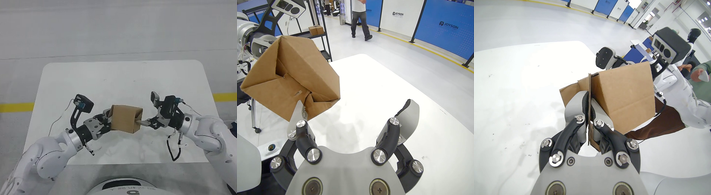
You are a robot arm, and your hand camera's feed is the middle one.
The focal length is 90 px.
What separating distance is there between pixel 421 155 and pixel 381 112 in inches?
7.37

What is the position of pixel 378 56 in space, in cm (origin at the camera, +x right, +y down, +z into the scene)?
(67.3, -87.7, 190.4)

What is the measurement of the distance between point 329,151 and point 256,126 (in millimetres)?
1528

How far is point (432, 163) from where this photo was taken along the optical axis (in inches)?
9.24

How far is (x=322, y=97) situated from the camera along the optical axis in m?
0.13

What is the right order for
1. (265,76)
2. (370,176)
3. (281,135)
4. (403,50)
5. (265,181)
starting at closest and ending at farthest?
(370,176) < (265,76) < (265,181) < (281,135) < (403,50)

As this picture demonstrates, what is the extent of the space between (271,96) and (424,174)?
0.40 metres

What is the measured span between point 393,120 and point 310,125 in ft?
1.15

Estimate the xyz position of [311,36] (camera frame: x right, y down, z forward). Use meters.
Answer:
(-0.469, -0.793, 1.144)

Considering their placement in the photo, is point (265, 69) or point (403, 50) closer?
point (265, 69)

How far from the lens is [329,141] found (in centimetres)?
31.2

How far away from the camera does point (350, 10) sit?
3.33 m

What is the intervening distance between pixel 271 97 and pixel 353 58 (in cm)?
63.8

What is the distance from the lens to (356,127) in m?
0.33

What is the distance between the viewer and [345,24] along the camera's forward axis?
3962mm

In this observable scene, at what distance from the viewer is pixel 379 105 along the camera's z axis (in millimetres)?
385

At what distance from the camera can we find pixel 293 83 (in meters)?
0.12

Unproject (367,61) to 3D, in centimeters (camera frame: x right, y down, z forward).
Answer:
(14.1, -25.4, 62.1)

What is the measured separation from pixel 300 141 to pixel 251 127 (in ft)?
5.14

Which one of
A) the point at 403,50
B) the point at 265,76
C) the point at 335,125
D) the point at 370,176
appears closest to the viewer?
the point at 370,176

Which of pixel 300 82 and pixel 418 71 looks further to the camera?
pixel 418 71

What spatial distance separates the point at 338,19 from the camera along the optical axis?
429.6cm

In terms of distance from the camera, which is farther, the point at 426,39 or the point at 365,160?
the point at 426,39
